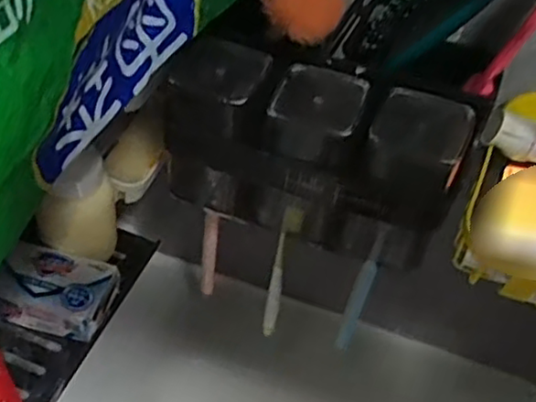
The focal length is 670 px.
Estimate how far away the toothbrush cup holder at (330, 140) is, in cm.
49.7
